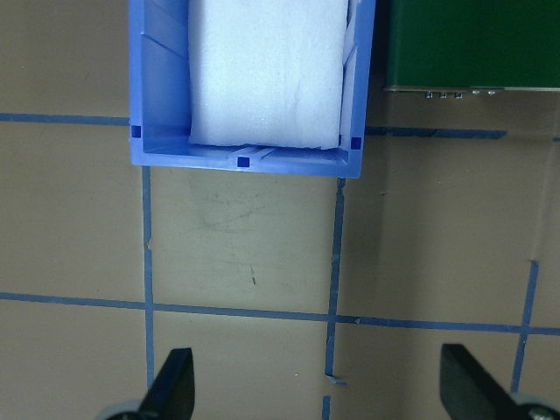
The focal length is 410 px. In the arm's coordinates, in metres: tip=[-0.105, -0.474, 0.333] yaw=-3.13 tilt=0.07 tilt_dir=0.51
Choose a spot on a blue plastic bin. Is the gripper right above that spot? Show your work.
Blue plastic bin: pixel (160, 79)
Going straight down, the gripper lands at: (311, 217)
Offset right in the image ≈ -0.139 m
Offset up in the image ≈ 0.149 m
Image right, in the arm's axes = (cos(yaw), sin(yaw)) = (cos(-3.13), sin(-3.13)) = (-1.000, -0.012)
Image up, in the arm's axes = (-sin(yaw), cos(yaw)) = (0.012, -1.000)
Move = offset right · image right + offset up · image up = -0.139 · (-1.000, -0.012) + 0.149 · (0.012, -1.000) = (0.141, -0.147) m
Target = tip + move = (-0.105, -0.474) + (0.141, -0.147) = (0.036, -0.621) m
Length of the move = √(0.141² + (-0.147)²) = 0.204 m
Lined up (within 0.02 m)? 0.204 ≥ 0.02, so no
